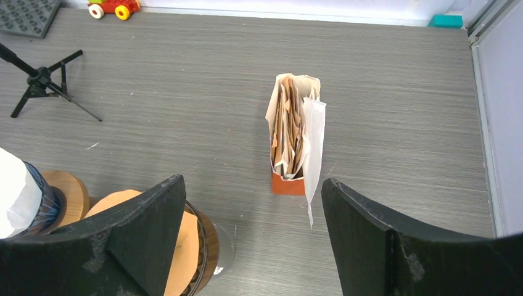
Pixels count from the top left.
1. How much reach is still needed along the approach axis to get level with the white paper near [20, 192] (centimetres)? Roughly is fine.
4 cm.
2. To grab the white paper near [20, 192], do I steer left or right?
Left.
